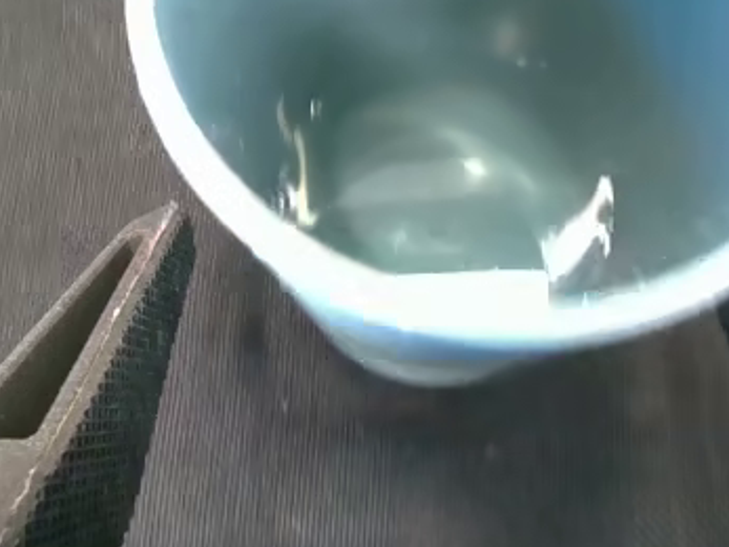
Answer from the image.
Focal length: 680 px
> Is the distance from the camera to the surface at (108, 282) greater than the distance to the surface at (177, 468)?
No.
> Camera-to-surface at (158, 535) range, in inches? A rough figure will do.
Around 6 in.
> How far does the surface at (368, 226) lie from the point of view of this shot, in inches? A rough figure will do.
Around 5 in.
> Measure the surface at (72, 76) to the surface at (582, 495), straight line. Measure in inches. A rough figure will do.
Around 6 in.
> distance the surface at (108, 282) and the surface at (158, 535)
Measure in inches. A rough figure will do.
Around 3 in.
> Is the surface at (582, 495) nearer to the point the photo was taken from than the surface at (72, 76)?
Yes.
